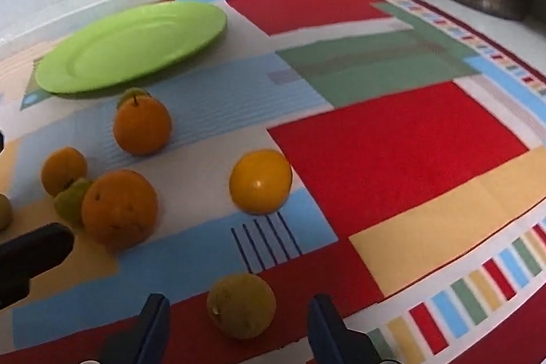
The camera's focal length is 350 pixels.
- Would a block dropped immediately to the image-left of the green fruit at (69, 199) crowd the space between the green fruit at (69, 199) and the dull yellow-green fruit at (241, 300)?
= no
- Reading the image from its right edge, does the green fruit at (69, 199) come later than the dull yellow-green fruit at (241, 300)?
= yes
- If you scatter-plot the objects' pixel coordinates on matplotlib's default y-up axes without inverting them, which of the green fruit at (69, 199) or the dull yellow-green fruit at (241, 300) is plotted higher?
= the dull yellow-green fruit
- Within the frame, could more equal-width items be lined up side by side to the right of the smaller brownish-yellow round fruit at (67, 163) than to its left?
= yes
